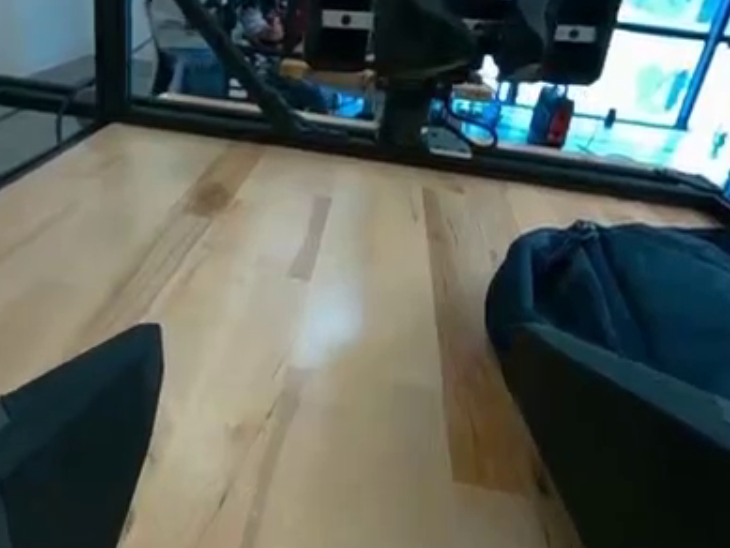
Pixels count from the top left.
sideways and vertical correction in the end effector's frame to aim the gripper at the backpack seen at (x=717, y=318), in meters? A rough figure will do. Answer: right by 0.19 meters / down by 0.08 meters
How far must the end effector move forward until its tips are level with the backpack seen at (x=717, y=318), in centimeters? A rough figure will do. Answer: about 17 centimeters
